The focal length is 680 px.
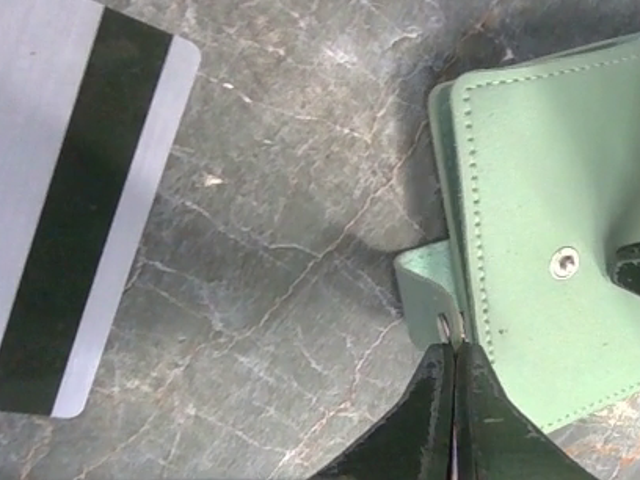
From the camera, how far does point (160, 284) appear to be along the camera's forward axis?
15.8 cm

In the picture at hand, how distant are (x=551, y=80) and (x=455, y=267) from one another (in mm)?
51

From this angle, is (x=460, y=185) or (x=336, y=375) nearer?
(x=460, y=185)

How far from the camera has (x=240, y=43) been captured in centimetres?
14.8

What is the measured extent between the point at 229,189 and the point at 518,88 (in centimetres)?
6.8

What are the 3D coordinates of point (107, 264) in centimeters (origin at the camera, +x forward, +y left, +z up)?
(15.3, 4.3, -0.5)

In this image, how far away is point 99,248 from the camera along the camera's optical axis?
0.499ft

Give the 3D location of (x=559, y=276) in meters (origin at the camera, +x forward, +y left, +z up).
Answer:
(0.169, -0.062, -0.009)

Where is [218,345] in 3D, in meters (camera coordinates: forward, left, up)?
(0.167, 0.023, -0.025)

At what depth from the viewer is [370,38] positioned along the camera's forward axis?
15.6cm

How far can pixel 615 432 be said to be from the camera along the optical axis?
22.6cm

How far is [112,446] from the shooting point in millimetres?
167

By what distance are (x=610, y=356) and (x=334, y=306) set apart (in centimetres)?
8.2

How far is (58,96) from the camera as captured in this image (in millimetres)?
141

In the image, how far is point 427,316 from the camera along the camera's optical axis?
0.169 m

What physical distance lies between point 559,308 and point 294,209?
73mm

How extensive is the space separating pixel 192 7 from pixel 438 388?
0.089m

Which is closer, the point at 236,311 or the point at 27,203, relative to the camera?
the point at 27,203

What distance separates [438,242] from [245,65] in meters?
0.065

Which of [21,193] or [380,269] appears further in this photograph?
[380,269]

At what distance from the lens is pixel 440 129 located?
0.159 m
